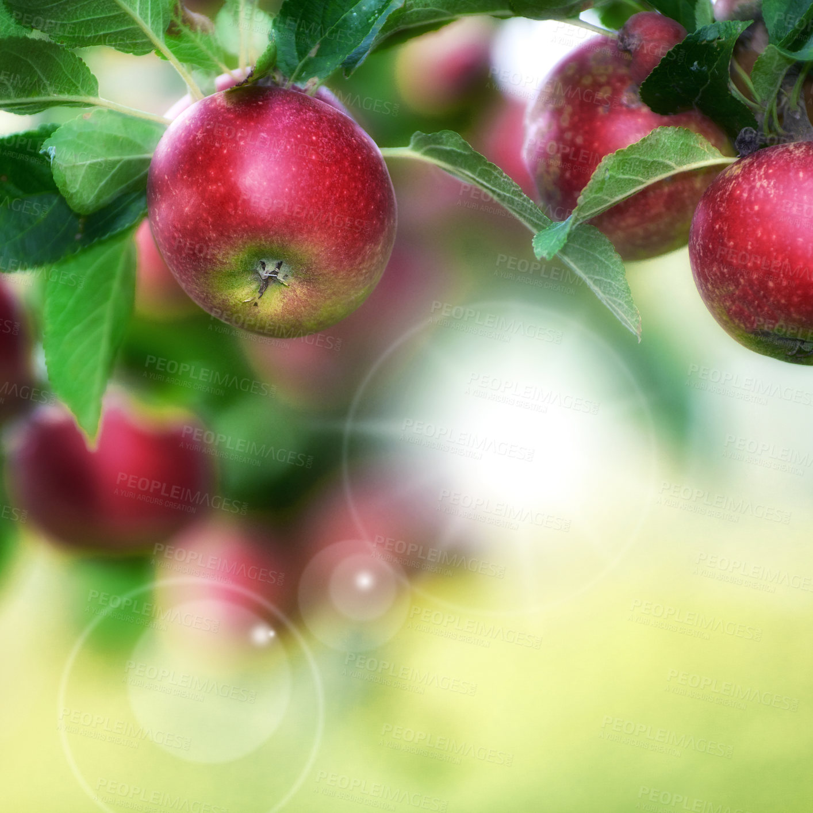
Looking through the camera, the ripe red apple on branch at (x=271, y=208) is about 33.1 centimetres away.
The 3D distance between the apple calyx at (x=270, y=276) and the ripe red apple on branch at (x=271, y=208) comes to 2.5 centimetres.
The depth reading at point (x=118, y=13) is 33.7 centimetres.
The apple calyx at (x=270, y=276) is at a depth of 34.9 centimetres.
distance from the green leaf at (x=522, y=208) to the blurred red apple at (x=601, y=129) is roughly 5.4 centimetres
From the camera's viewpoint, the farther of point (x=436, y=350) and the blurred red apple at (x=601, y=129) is point (x=436, y=350).
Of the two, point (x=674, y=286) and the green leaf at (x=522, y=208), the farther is point (x=674, y=286).
